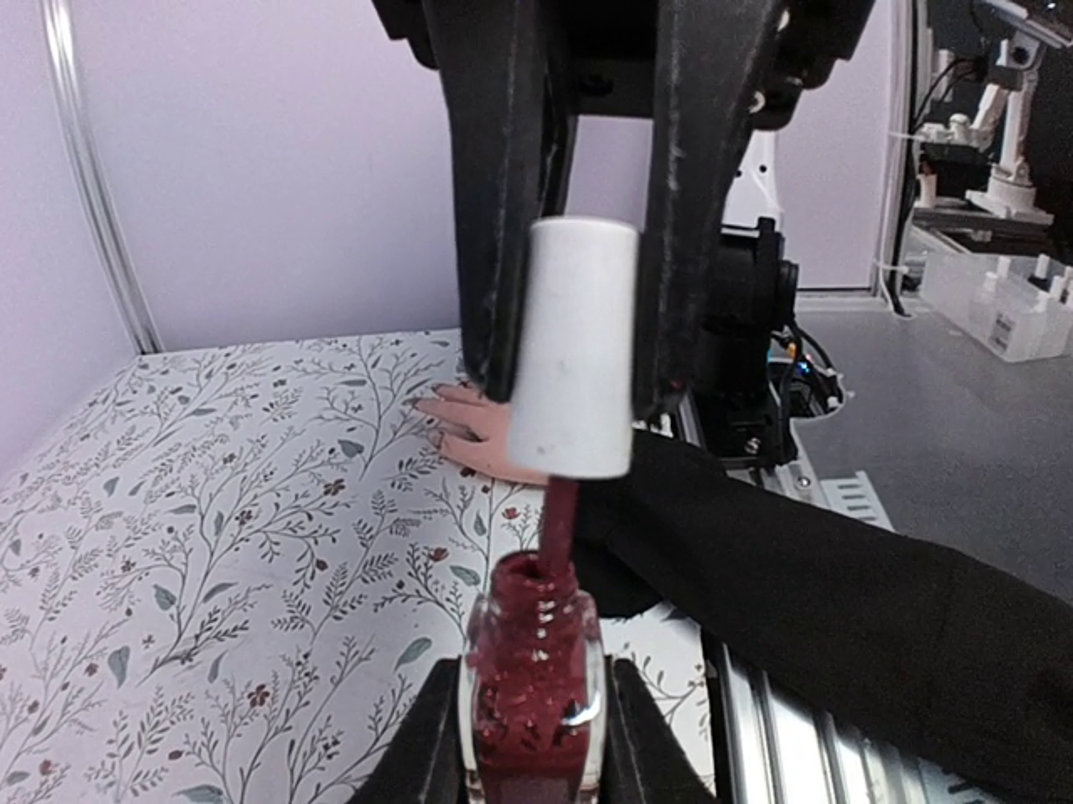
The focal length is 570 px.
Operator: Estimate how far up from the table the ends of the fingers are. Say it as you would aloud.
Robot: One hundred seventy-two millimetres
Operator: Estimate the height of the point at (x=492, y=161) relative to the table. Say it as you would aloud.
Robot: Two hundred fifty-five millimetres
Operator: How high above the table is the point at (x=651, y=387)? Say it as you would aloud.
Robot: Two hundred twenty-nine millimetres
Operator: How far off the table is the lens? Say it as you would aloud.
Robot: Two hundred sixty-six millimetres
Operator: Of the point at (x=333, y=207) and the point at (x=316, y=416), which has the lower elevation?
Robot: The point at (x=316, y=416)
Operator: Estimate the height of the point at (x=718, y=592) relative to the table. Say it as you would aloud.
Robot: Twenty-nine millimetres
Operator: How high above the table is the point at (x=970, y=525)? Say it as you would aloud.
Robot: Zero millimetres
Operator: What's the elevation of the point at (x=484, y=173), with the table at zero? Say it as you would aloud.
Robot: Two hundred fifty-four millimetres
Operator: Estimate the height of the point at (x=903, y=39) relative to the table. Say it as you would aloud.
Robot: Three hundred eight millimetres
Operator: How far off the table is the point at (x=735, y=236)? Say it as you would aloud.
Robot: One hundred forty-six millimetres
